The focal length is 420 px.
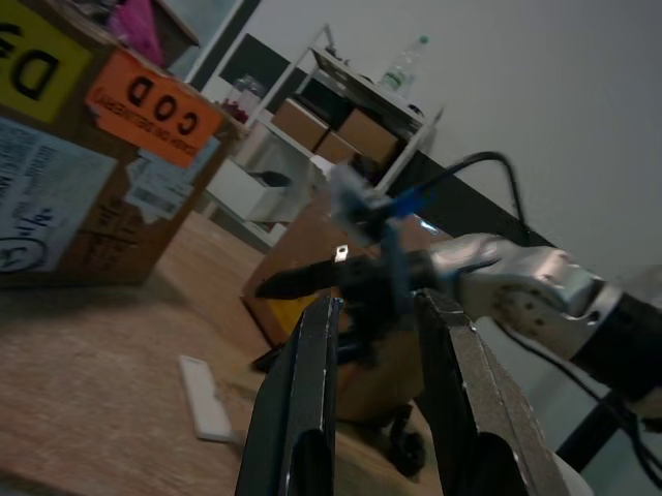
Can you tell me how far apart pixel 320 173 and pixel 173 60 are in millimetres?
214

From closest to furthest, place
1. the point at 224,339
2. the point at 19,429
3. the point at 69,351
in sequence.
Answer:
the point at 19,429 → the point at 69,351 → the point at 224,339

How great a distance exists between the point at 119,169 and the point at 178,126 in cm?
5.7

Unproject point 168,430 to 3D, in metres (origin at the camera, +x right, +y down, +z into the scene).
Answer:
(-0.104, 0.117, 0.257)

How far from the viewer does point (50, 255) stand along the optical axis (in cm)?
28.8

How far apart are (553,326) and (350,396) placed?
7.99 inches

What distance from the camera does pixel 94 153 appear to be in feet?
0.899

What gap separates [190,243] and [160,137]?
31.3cm

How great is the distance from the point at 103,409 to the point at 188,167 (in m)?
0.205

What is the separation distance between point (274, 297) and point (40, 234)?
0.543ft

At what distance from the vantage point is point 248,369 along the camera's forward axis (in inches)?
15.43

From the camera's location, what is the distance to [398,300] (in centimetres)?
28.6

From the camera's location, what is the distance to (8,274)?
269mm

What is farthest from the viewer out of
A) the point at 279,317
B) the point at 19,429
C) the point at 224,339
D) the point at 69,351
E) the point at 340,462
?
the point at 279,317

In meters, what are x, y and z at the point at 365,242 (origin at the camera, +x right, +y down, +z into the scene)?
(0.020, -0.001, 0.262)

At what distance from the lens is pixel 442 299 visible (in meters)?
0.096

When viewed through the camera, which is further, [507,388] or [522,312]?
[522,312]

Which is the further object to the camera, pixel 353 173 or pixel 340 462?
pixel 340 462

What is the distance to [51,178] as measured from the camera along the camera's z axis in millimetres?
257

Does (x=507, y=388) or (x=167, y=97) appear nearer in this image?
(x=507, y=388)

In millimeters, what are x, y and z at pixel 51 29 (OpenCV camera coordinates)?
(-144, -109, 212)

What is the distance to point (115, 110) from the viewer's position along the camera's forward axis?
0.883 feet

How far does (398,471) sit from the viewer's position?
401mm
